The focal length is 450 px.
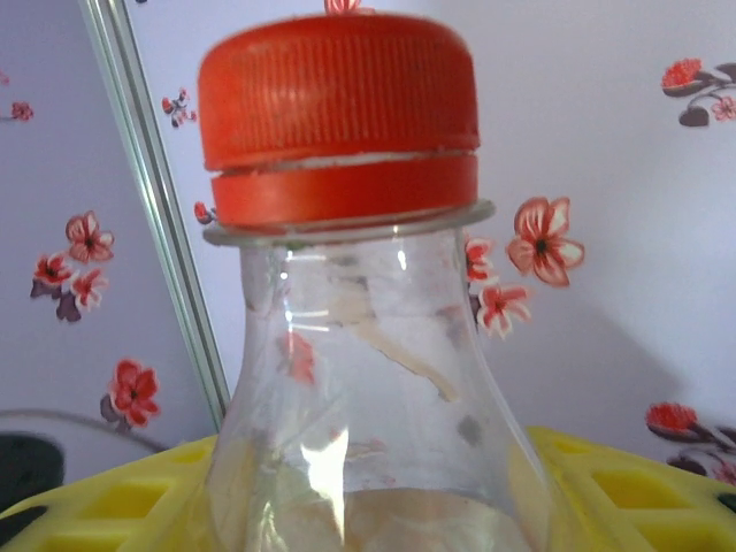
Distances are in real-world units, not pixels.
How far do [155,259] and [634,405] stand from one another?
2.037 feet

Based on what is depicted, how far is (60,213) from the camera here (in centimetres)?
55.1

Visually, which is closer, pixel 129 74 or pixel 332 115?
pixel 332 115

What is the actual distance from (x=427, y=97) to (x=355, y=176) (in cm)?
1.6

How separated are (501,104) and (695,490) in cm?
30.2

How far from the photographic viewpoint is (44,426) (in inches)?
22.86

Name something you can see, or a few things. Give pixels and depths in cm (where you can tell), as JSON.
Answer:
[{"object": "upright clear bottle", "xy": [368, 380]}, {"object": "red cap", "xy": [339, 115], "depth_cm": 6.2}]

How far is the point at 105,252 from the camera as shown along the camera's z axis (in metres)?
0.600

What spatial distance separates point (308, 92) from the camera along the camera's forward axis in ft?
0.201

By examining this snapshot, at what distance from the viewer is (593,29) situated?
27.0 centimetres

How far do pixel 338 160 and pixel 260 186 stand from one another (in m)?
0.012

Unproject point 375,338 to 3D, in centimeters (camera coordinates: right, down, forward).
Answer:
(0.1, 1.0, 6.9)

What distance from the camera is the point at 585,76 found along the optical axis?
0.282 meters

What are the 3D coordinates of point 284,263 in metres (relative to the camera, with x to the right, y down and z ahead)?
(-0.013, -0.002, 0.070)

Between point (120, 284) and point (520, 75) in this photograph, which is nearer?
point (520, 75)

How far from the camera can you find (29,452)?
20.0cm

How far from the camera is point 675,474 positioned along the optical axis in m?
0.069

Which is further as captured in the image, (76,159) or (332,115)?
(76,159)
